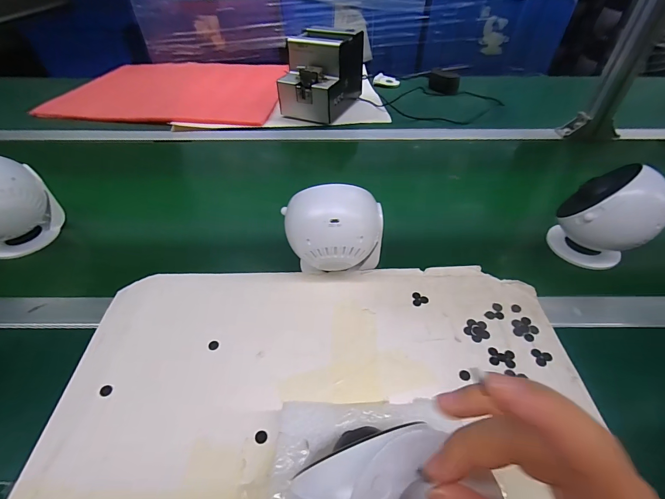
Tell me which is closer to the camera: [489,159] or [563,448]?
[563,448]

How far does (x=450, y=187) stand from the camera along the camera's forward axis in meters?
1.163

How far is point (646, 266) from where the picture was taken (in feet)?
3.316

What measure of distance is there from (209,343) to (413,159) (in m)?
1.006

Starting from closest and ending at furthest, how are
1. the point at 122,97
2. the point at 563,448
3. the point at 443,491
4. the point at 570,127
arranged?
the point at 563,448
the point at 443,491
the point at 570,127
the point at 122,97

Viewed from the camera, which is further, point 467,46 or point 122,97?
point 467,46

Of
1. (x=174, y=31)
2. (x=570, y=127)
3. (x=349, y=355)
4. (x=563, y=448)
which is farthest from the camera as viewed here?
(x=174, y=31)

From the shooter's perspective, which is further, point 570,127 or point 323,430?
point 570,127

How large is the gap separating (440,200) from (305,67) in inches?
27.16

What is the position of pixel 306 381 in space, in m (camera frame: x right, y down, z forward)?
(-0.025, 0.131, 0.334)

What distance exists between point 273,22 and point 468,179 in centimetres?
76.0

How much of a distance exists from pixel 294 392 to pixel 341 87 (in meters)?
0.635

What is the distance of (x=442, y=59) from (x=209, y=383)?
3.741 feet

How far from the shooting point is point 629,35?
585 millimetres

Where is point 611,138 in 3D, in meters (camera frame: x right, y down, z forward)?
(0.587, -0.232, 0.708)

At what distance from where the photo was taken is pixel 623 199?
0.374 m

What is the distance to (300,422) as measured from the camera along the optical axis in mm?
266

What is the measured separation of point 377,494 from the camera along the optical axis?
157 mm

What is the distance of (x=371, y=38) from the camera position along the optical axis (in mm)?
991

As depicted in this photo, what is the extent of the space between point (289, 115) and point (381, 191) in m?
0.577

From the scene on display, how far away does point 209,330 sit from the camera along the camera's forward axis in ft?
1.207

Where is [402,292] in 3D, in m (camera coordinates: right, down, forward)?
(0.083, 0.051, 0.402)

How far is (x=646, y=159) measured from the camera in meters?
0.985
